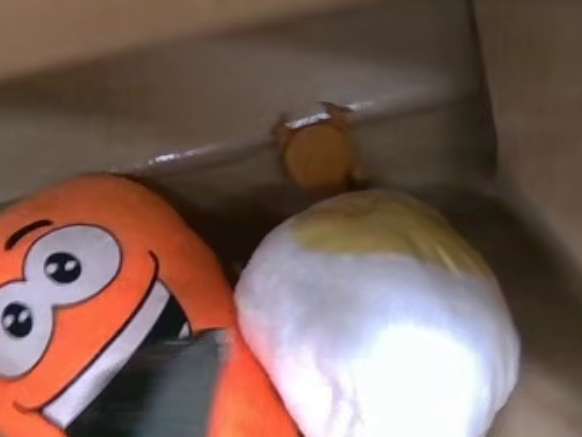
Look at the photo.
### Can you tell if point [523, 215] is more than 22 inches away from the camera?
no

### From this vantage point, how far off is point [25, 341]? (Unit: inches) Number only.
7.1

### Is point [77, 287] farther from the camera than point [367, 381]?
yes

